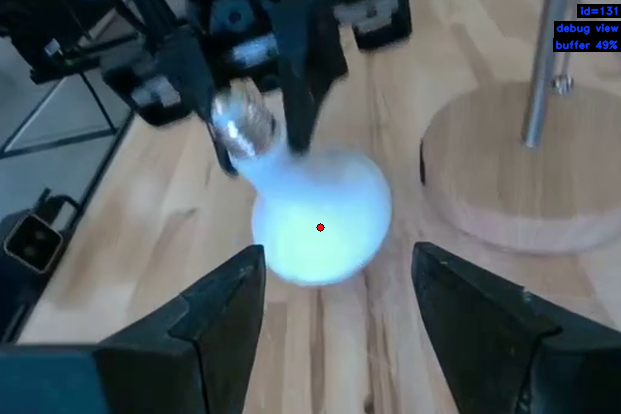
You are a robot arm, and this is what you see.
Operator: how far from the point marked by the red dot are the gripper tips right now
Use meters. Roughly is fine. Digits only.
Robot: 0.07
